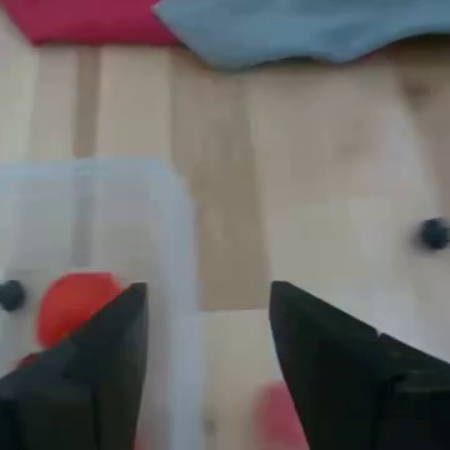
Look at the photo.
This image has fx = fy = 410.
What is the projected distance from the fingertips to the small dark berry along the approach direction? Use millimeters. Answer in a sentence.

Along the gripper's pointing direction, the small dark berry lies ahead of the fingertips by 80 millimeters.

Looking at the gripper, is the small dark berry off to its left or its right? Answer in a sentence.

The small dark berry is positioned to the gripper's right.

